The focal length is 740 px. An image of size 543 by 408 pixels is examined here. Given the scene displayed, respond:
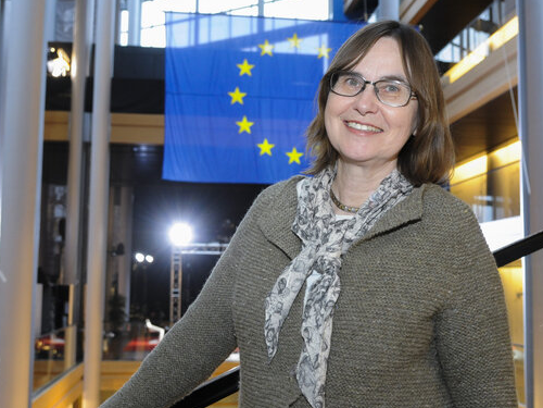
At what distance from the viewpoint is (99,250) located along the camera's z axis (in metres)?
14.1

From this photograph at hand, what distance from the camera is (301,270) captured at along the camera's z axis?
1317 mm

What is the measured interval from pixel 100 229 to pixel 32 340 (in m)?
6.26

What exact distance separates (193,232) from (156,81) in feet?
23.4

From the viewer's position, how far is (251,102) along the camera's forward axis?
445 inches

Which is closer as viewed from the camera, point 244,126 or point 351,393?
point 351,393

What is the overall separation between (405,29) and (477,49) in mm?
12095

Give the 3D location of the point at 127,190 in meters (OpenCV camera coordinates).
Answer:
(-4.38, -0.40, 22.64)

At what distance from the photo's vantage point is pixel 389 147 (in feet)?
4.59

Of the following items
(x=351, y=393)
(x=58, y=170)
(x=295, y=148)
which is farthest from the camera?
(x=58, y=170)

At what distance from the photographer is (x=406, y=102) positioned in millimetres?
1384

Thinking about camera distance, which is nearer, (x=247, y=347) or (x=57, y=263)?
(x=247, y=347)

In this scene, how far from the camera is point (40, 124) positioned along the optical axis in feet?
25.2

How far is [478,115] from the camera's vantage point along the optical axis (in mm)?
13258

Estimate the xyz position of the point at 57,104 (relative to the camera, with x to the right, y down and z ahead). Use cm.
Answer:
(-435, -200, 1510)

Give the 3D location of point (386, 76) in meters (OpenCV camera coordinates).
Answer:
(0.21, -0.24, 1.39)

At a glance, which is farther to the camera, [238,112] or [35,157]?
[238,112]

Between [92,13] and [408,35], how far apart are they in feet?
51.4

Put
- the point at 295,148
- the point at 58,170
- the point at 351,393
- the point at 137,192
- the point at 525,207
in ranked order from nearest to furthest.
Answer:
the point at 351,393 → the point at 525,207 → the point at 295,148 → the point at 58,170 → the point at 137,192

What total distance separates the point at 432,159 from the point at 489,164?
15574mm

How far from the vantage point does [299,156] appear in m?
11.2

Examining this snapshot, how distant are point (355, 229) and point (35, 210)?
22.3 ft

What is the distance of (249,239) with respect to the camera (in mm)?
1454
